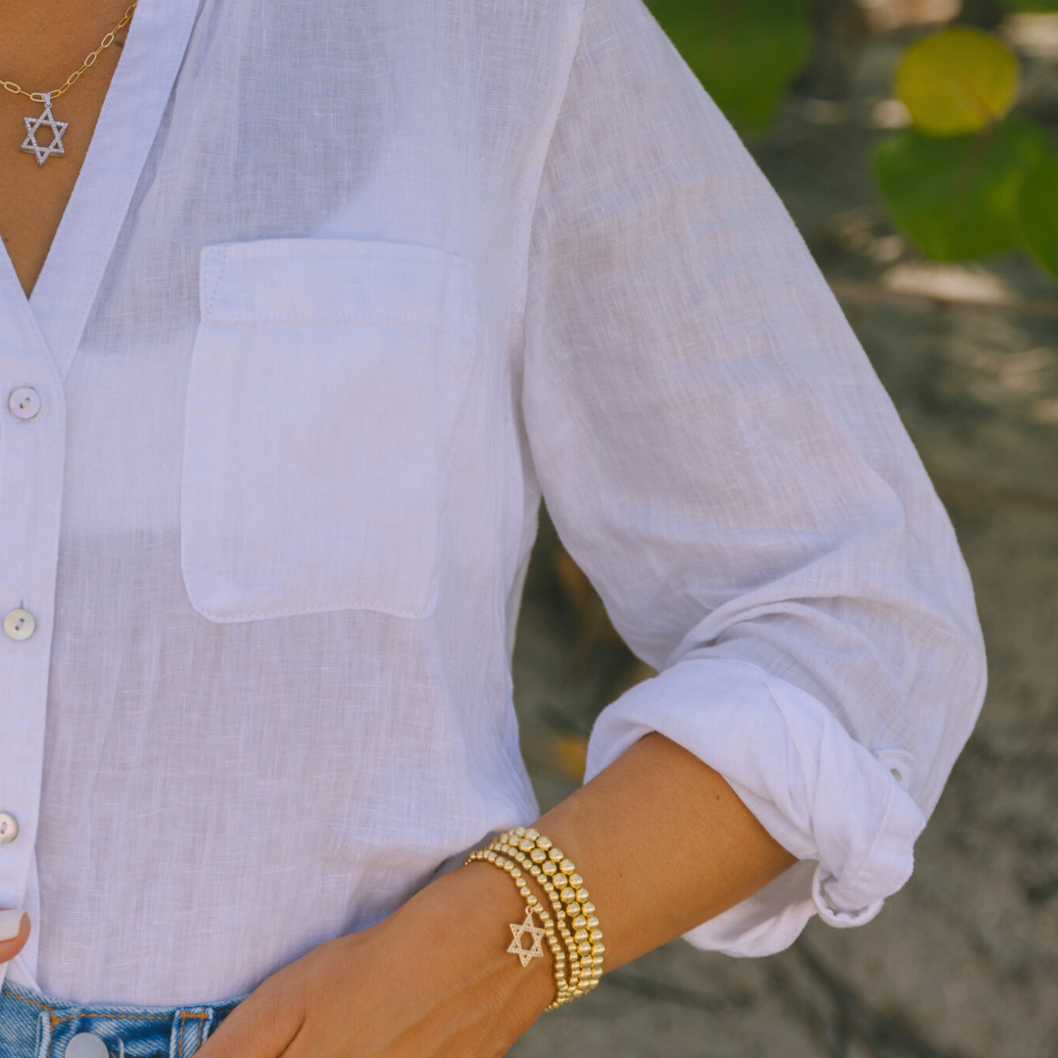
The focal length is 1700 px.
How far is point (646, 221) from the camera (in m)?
0.62
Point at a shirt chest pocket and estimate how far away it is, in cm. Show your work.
Location: (320, 426)
Opposite edges: (286, 613), (356, 242)
Size in pixels = √((356 − 286)² + (613 − 242)²) = 378 px
Actual size ≈ 12.8 cm
Distance = focal length × actual size / size in pixels = 1700 × 12.8 / 378 = 57.6 cm
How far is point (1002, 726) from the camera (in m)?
1.58
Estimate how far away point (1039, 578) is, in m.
1.71
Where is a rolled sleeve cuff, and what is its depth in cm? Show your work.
Location: (782, 794)
Opposite edges: (664, 671), (884, 899)
Size in pixels = √((884 − 664)² + (899 − 671)²) = 317 px
Actual size ≈ 11.1 cm
Distance = focal length × actual size / size in pixels = 1700 × 11.1 / 317 = 59.5 cm
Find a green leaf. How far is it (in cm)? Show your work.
Location: (961, 185)
Opposite edges: (885, 202), (1052, 151)
Size in pixels = √((1052 − 885)² + (202 − 151)²) = 175 px
Actual size ≈ 12.4 cm
Distance = focal length × actual size / size in pixels = 1700 × 12.4 / 175 = 120.5 cm
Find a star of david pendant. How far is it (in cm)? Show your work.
Location: (51, 128)
Opposite edges: (40, 164), (50, 92)
Size in pixels = √((50 − 40)² + (164 − 92)²) = 73 px
Actual size ≈ 2.5 cm
Distance = focal length × actual size / size in pixels = 1700 × 2.5 / 73 = 58.2 cm
